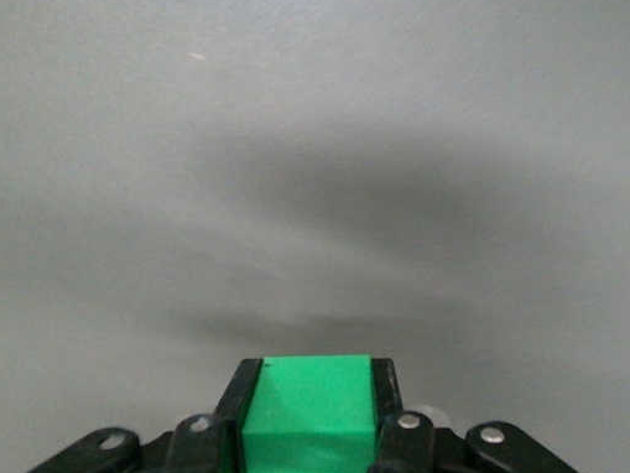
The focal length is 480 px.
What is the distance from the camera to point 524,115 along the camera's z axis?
0.179m

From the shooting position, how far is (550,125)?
7.08 inches

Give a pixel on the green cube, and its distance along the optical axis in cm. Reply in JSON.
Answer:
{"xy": [311, 412], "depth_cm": 13.1}

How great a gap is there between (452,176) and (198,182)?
0.102 meters

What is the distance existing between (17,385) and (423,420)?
20.6 centimetres

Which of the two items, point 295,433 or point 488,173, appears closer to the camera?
point 295,433

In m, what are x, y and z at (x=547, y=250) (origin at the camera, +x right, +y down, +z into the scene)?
(0.099, 0.006, 0.197)

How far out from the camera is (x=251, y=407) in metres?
0.135

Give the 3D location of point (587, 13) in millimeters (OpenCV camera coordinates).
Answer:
(99, -82, 165)

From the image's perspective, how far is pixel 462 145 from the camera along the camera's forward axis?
0.606ft

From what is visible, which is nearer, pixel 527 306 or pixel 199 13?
pixel 199 13

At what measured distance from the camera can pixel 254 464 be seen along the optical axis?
0.419ft

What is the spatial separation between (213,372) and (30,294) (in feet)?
0.285

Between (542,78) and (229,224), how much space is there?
0.136 metres

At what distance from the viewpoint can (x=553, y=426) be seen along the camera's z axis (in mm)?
226

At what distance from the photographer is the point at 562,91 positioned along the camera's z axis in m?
0.175

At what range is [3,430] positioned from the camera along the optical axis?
0.244m

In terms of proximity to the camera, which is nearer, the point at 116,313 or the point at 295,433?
the point at 295,433
